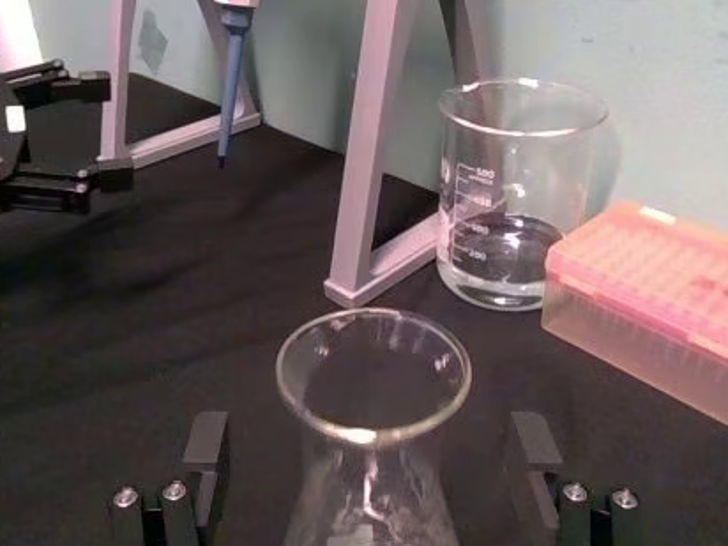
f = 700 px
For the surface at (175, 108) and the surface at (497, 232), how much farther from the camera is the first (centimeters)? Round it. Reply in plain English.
Behind the surface at (497, 232), at a greater camera distance, sits the surface at (175, 108), by 33 centimeters.
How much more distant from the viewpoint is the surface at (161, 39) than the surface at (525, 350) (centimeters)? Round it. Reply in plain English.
The depth of the surface at (161, 39) exceeds that of the surface at (525, 350) by 37 centimeters.
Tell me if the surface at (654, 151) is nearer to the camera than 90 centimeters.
Yep
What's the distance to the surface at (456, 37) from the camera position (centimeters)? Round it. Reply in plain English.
Along the camera's viewing axis, the surface at (456, 37) is 42 centimeters out.
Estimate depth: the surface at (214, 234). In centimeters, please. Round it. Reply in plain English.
The depth at the surface at (214, 234) is 50 centimeters.
